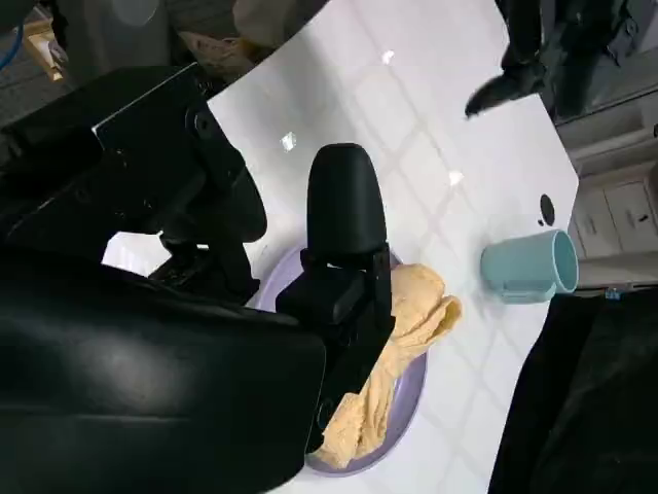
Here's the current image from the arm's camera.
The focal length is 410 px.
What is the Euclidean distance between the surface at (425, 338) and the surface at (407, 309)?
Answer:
approx. 1.3 in
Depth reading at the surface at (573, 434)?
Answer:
approx. 27.3 in
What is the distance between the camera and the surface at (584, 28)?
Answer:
approx. 10.0 in
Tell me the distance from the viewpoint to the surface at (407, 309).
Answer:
approx. 14.5 in
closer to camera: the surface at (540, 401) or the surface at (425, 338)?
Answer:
the surface at (425, 338)
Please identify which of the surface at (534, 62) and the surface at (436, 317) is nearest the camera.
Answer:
the surface at (534, 62)
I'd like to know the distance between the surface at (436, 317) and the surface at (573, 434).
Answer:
approx. 20.3 in
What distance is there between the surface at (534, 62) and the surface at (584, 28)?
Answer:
approx. 1.3 in
